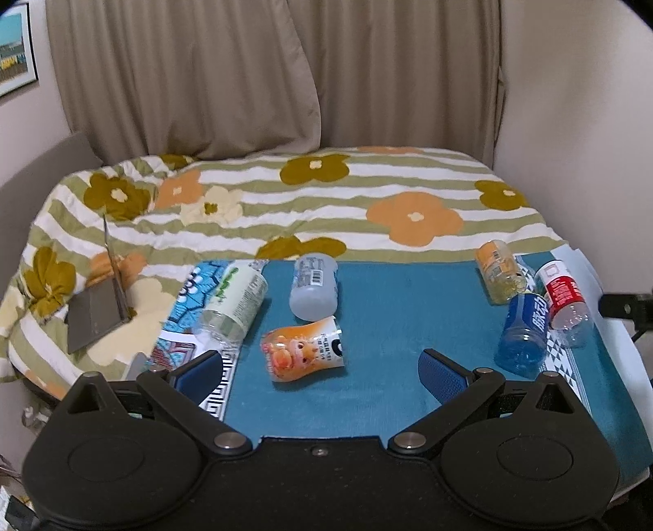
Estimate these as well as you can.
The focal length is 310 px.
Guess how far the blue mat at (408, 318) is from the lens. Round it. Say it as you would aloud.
sixteen inches
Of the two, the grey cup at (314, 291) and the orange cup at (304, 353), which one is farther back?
the grey cup
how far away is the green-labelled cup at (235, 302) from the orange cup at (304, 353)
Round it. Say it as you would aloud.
four inches
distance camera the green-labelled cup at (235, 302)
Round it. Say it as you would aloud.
fourteen inches
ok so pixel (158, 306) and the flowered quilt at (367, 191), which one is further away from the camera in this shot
the flowered quilt at (367, 191)
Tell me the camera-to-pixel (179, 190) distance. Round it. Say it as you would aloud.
forty-five inches
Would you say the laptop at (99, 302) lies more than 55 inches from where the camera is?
nope
